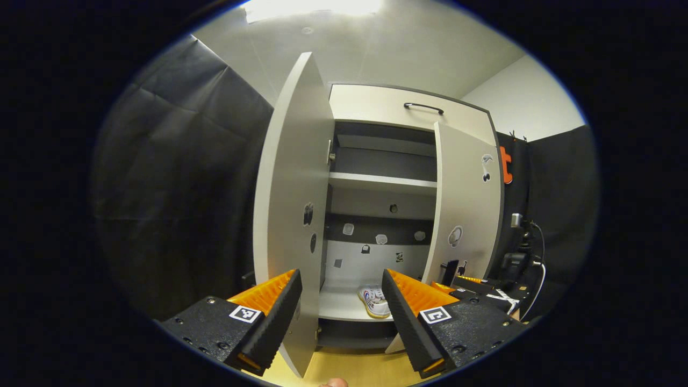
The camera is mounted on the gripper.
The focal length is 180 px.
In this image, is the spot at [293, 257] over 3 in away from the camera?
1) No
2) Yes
2) Yes
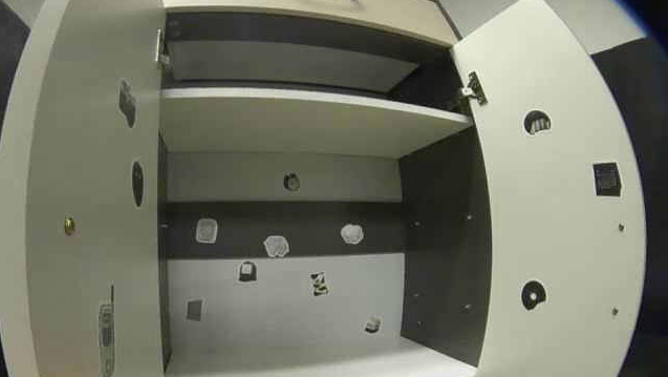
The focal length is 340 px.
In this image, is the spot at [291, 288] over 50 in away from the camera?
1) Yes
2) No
2) No
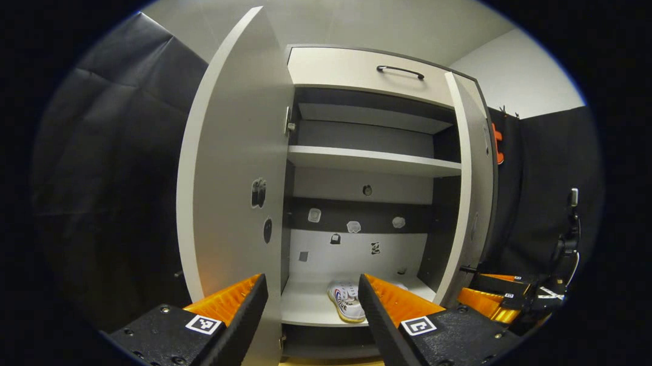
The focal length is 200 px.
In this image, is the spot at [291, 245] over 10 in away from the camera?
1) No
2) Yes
2) Yes
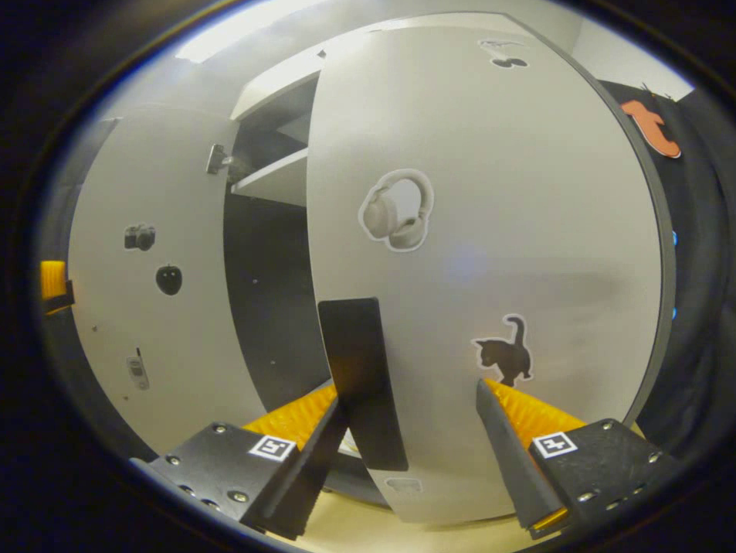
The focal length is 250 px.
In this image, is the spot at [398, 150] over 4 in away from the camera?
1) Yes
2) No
1) Yes
